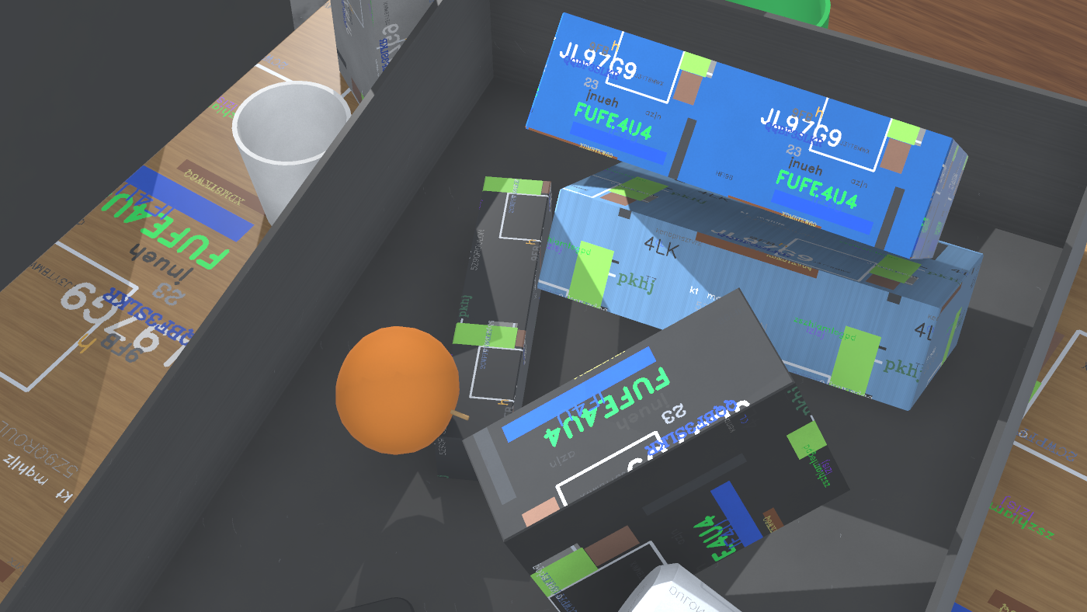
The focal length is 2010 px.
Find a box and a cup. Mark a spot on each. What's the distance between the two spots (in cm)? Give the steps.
Box: pixel (779, 268), depth ≈ 104.5 cm
Cup: pixel (286, 137), depth ≈ 124.9 cm
Difference across the image ≈ 29.5 cm
Depth difference = 124.9 - 104.5 = 20.4 cm
Distance = √(difference across the image² + depth difference²) = √(29.5² + 20.4²) = 35.9 cm
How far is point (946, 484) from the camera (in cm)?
111.4
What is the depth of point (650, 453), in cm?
93.9
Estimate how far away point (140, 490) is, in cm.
103.0
